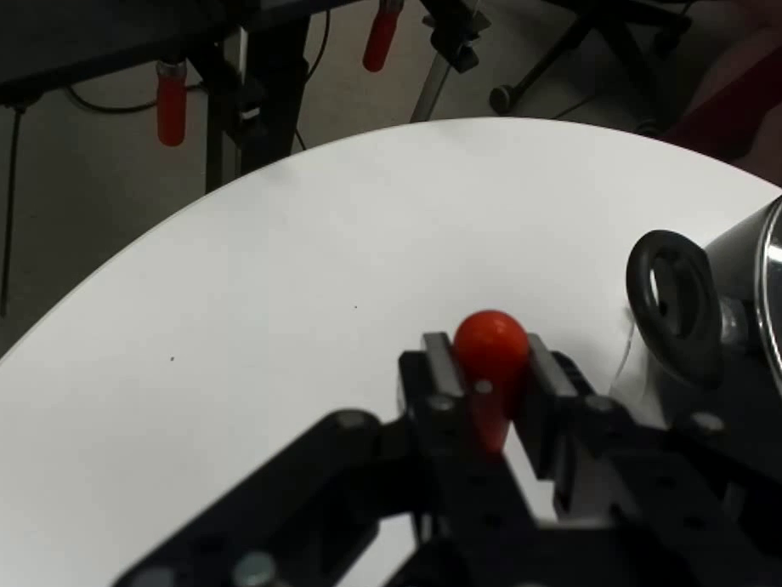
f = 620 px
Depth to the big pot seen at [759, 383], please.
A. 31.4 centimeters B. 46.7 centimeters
A.
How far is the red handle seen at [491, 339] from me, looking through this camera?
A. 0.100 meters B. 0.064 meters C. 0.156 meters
C.
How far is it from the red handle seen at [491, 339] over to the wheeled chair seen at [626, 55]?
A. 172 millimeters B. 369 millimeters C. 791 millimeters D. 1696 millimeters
D.
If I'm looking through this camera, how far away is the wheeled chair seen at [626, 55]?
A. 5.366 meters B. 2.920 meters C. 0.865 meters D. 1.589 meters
D.
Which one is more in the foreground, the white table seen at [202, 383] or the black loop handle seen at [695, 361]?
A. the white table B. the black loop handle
B.
